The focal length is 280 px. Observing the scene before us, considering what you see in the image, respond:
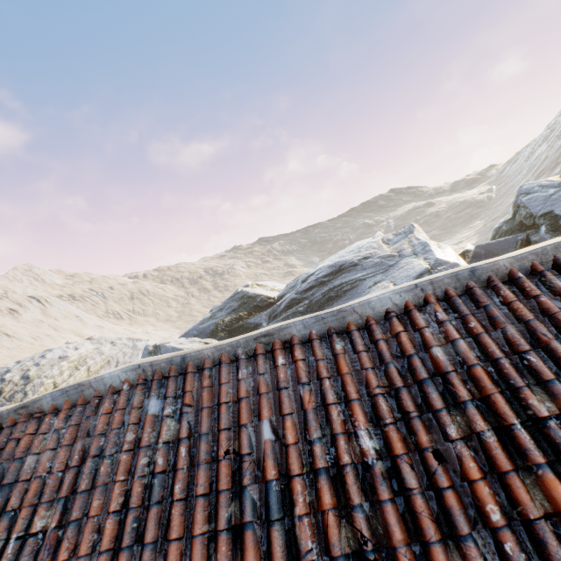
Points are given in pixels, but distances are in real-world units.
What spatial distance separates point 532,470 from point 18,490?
4079 mm

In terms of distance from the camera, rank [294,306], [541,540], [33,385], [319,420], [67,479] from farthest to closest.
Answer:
1. [33,385]
2. [294,306]
3. [67,479]
4. [319,420]
5. [541,540]

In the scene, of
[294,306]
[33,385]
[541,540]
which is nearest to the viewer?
[541,540]

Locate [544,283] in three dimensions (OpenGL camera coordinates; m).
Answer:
(2.23, -0.03, -2.37)

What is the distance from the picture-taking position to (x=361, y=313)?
105 inches

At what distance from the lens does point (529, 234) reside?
14.3 m

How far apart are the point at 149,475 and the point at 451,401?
8.09 feet

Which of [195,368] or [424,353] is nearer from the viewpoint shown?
[424,353]

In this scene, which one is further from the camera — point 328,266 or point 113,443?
point 328,266

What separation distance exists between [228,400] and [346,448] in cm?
109

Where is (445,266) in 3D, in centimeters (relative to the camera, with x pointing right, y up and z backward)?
(833, 68, -1414)

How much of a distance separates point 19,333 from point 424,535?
2911 inches

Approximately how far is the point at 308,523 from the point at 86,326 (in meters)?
89.7

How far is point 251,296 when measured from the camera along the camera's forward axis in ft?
79.5

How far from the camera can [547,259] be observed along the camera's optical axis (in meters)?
2.47

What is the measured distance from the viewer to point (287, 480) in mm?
2029

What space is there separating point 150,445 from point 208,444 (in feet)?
1.87

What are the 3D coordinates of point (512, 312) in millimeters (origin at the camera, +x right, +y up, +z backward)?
(1899, -262, -2297)

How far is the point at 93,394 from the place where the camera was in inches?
120

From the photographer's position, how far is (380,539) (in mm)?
1701

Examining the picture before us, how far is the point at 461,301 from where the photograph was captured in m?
2.48

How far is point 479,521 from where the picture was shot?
163cm

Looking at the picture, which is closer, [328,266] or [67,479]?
[67,479]
